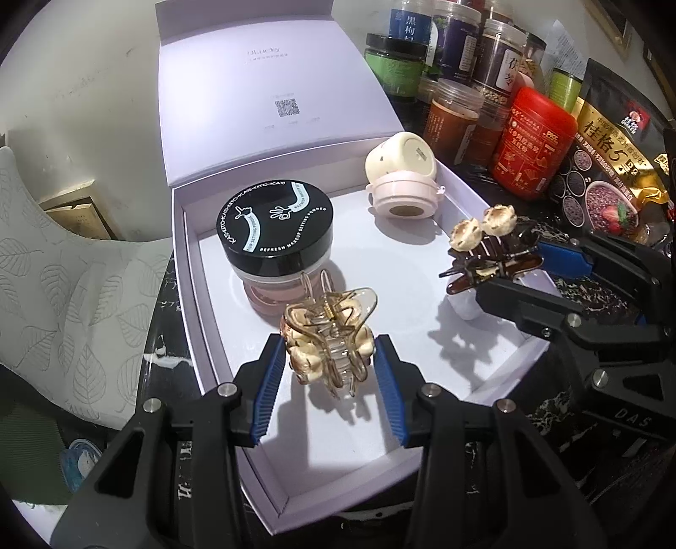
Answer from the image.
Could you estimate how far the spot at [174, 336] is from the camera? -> 16.4 cm
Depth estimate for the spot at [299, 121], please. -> 19.9 cm
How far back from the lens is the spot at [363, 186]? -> 26.2 cm
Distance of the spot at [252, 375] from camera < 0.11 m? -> yes
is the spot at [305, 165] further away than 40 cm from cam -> no
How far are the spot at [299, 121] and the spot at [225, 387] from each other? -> 20.8 cm
